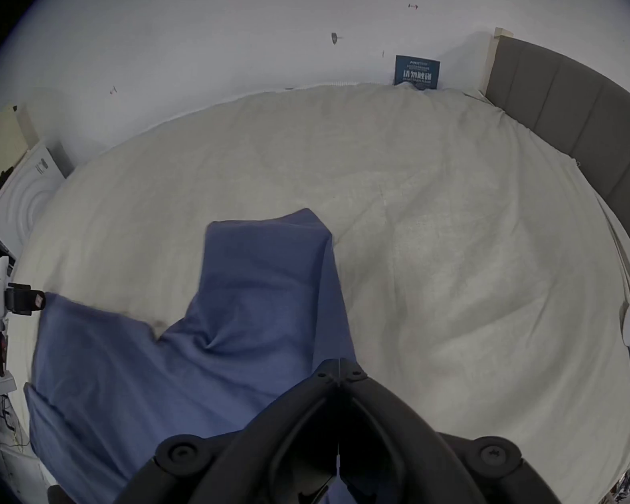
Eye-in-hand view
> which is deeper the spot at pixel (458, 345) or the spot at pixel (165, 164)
spot at pixel (165, 164)
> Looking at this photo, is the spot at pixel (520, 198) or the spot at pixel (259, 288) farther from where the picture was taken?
spot at pixel (520, 198)
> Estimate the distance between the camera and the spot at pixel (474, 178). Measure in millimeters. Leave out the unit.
267
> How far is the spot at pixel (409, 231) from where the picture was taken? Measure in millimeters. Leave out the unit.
226
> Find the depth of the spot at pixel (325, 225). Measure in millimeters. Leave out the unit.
242
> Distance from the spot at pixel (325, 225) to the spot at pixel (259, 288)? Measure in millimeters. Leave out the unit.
99
